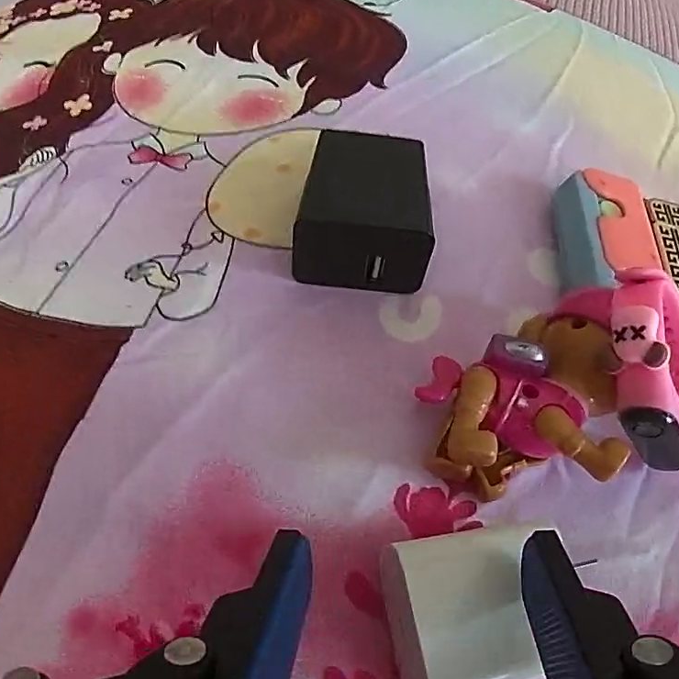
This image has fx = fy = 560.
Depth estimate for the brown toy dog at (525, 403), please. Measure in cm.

15 centimeters

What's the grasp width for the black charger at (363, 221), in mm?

41 millimeters

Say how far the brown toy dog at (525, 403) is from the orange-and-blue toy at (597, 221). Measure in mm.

92 millimeters

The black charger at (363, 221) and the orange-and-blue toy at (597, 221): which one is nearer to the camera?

the black charger

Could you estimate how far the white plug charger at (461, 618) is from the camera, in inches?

5 inches

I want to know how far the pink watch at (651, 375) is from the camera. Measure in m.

0.14 meters

